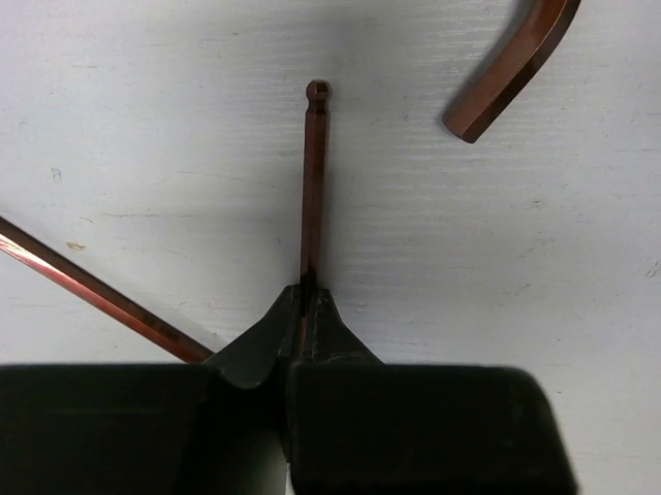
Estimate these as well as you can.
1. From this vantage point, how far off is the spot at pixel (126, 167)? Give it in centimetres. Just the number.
12.7
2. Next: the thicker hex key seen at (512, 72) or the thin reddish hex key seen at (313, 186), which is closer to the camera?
thicker hex key
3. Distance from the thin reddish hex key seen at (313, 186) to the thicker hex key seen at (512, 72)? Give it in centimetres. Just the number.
6.0
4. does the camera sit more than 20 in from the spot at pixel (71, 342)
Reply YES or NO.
NO
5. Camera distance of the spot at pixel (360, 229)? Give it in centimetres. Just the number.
13.1
